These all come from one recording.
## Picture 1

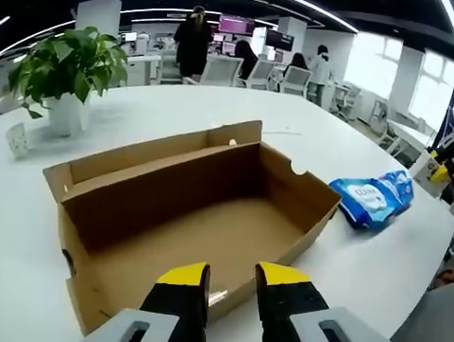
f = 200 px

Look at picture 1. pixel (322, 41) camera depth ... 477.4 cm
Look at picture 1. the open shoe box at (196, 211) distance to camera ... 28.6 cm
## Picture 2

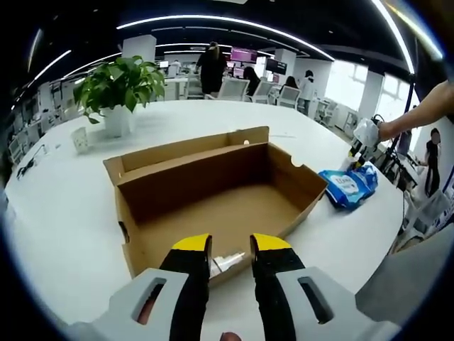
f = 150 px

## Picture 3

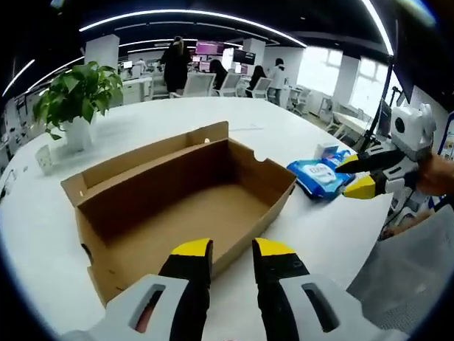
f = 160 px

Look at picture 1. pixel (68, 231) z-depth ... 13.7 cm
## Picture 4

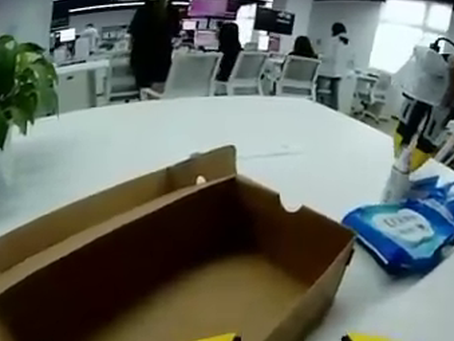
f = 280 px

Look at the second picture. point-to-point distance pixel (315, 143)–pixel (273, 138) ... 21.4 cm
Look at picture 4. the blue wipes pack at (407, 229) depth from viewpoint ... 32.0 cm
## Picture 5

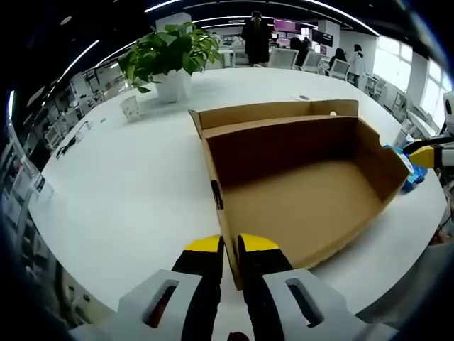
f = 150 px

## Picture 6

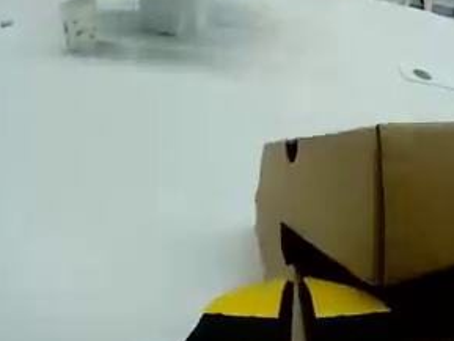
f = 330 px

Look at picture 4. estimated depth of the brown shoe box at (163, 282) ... 28.3 cm
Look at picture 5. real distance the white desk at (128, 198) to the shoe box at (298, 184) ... 29.4 cm
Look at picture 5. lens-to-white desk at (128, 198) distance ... 22.4 cm
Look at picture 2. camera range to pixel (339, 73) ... 344.3 cm
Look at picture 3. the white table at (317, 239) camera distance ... 22.7 cm
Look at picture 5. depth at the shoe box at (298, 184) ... 21.2 cm
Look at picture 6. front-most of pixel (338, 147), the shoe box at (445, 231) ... the shoe box at (445, 231)
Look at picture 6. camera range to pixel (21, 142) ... 35.0 cm
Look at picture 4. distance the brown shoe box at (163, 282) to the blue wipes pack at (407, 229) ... 32.0 cm
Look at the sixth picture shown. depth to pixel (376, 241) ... 8.2 cm
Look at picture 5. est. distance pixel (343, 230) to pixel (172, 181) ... 28.2 cm
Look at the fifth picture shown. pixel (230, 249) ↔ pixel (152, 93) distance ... 83.6 cm
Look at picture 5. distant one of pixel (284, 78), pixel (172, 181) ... pixel (284, 78)
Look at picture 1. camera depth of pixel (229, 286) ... 19.8 cm
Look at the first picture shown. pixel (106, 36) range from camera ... 38.8 cm
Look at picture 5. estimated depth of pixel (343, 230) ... 15.5 cm
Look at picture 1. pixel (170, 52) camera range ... 252.6 cm
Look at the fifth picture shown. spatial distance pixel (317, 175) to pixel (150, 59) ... 51.4 cm
